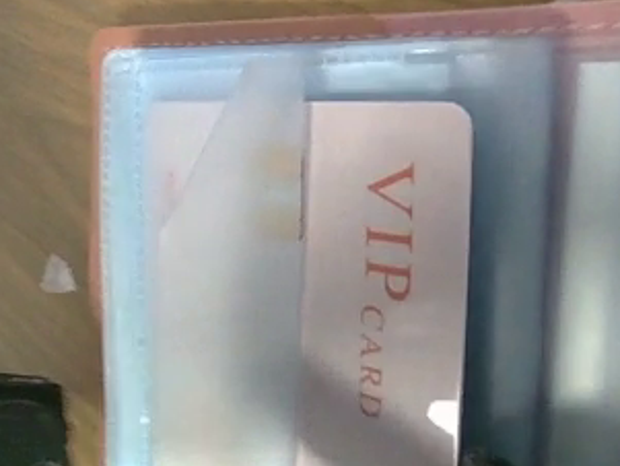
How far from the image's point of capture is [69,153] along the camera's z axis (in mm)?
157

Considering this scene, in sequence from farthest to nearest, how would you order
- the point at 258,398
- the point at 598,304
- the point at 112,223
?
the point at 112,223 > the point at 258,398 > the point at 598,304

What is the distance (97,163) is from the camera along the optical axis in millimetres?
151

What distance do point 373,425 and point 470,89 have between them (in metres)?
0.042

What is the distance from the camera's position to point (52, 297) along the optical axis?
165mm

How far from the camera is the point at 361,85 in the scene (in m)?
0.100

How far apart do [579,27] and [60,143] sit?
0.345 ft

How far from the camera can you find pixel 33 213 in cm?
16.8

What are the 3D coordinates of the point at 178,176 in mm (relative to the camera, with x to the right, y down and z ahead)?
(-20, -8, 120)

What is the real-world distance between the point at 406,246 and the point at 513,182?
0.014 metres

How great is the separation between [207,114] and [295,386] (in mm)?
40

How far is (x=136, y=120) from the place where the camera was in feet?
0.414

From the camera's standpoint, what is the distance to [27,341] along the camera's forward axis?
174 mm

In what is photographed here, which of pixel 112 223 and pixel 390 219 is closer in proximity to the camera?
pixel 390 219

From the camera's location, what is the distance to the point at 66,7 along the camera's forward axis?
0.154 metres

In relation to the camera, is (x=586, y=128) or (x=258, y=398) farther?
(x=258, y=398)

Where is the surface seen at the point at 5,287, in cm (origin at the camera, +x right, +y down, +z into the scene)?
(-6.9, 1.2, 17.8)

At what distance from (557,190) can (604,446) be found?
0.092 ft

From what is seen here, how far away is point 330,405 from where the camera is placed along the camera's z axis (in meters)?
0.104

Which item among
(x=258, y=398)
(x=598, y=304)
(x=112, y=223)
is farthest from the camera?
(x=112, y=223)

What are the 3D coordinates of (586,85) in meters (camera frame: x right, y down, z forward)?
(0.030, -0.016, 0.088)
